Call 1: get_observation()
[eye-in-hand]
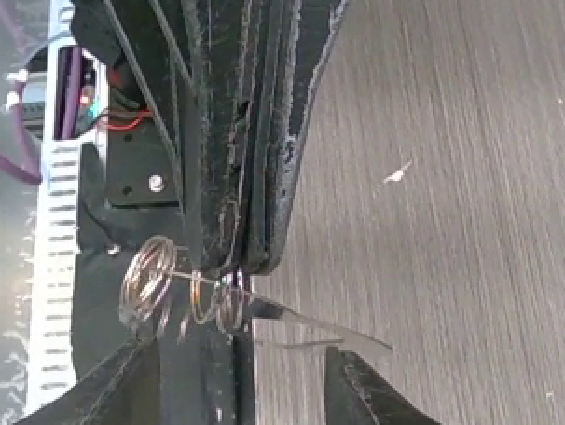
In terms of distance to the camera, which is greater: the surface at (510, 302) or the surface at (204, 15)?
the surface at (510, 302)
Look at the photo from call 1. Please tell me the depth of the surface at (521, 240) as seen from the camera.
roughly 18.4 inches
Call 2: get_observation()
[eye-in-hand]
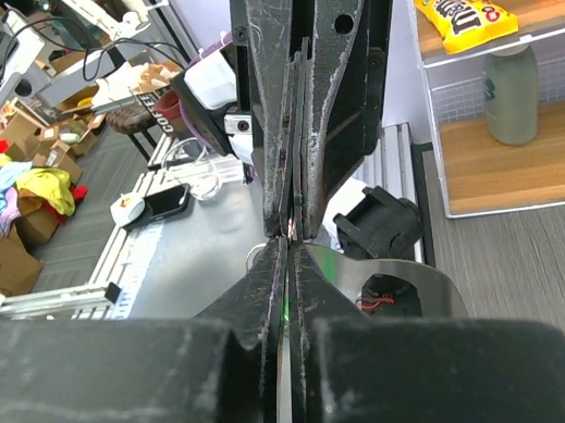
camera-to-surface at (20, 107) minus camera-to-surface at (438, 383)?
roughly 126.7 inches
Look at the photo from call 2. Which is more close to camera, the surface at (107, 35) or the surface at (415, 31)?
the surface at (415, 31)
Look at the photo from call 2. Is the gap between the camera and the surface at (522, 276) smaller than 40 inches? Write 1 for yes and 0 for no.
1
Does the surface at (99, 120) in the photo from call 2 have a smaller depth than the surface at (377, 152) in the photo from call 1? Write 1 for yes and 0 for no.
0
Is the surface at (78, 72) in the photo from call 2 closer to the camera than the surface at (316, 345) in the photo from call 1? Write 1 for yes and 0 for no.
0
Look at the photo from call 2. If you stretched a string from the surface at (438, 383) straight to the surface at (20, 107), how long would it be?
roughly 152.6 inches
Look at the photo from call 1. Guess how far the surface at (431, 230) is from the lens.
roughly 18.6 inches
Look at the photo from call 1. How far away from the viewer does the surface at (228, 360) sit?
roughly 17.3 inches
